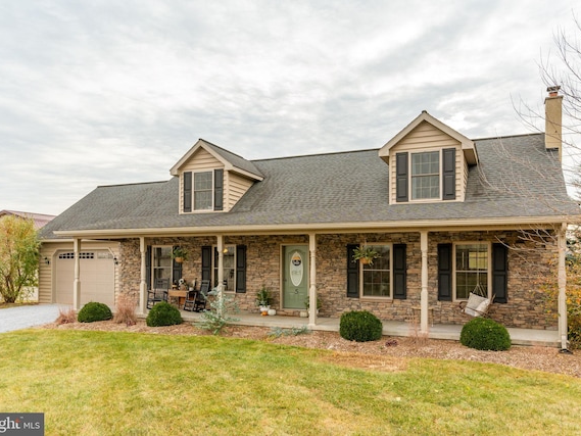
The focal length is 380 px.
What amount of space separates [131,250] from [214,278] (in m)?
3.82

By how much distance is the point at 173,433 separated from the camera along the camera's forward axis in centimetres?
451

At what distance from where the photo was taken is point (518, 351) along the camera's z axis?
767cm

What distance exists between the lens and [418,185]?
10.2 metres

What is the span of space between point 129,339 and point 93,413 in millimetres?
4562

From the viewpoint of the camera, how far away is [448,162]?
32.4 feet

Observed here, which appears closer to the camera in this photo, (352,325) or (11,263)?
(352,325)

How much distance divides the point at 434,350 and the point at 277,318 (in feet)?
15.5

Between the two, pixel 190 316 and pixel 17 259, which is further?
pixel 17 259

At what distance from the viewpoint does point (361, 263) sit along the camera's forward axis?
34.8ft

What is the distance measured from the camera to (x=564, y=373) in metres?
6.53

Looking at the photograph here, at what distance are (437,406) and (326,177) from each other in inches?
348

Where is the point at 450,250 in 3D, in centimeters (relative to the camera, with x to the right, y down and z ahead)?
(424, 86, 988)

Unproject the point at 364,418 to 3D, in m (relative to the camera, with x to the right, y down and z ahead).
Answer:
(0.94, 2.56, 4.81)

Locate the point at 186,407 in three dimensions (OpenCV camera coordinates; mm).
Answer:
(-1422, 2601, 5215)

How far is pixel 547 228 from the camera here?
7.87 metres

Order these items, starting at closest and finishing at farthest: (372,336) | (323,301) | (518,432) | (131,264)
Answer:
(518,432) < (372,336) < (323,301) < (131,264)

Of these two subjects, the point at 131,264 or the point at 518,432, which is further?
the point at 131,264

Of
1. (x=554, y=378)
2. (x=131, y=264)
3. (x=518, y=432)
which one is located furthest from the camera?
(x=131, y=264)

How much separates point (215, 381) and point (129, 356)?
2645 mm

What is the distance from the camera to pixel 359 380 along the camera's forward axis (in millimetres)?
6245

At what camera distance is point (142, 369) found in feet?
23.1

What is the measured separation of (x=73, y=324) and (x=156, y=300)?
2.48 metres
